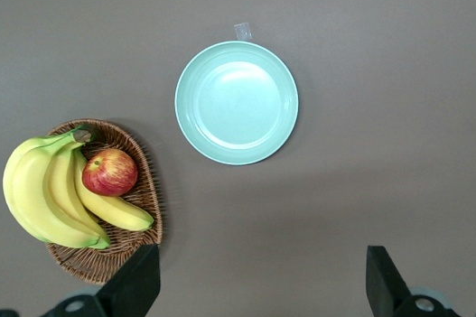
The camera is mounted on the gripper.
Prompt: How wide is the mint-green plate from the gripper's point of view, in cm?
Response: approx. 19.7 cm

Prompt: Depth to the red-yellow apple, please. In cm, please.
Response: approx. 52.4 cm

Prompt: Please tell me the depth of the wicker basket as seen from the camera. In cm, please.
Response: approx. 60.1 cm

